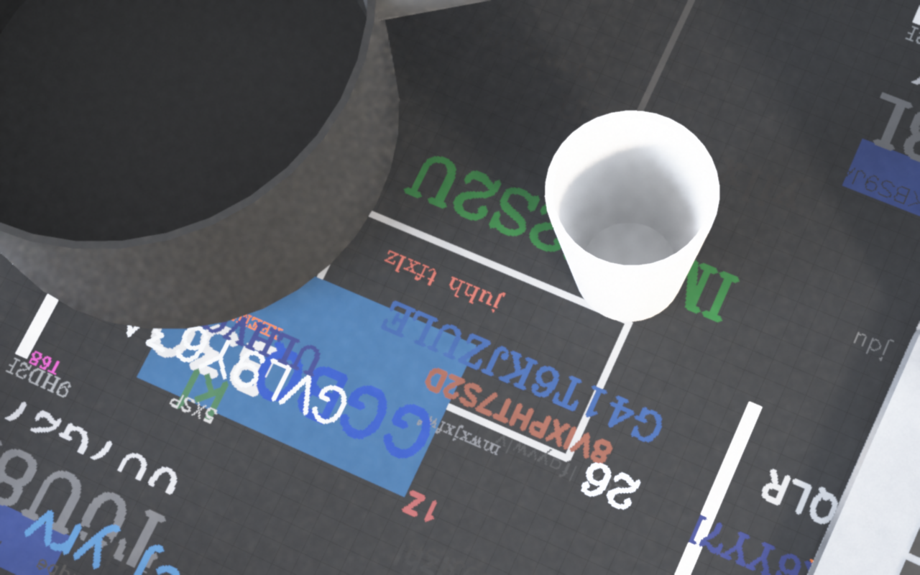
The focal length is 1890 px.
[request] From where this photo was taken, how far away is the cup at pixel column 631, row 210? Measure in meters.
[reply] 0.79
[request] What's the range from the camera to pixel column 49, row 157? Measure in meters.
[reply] 0.83
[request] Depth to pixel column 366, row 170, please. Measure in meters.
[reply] 0.78
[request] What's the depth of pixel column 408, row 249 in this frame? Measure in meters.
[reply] 0.81
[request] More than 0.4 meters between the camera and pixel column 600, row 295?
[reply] Yes.
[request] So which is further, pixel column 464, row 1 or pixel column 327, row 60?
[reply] pixel column 327, row 60
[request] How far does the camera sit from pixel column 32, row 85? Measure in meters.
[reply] 0.84
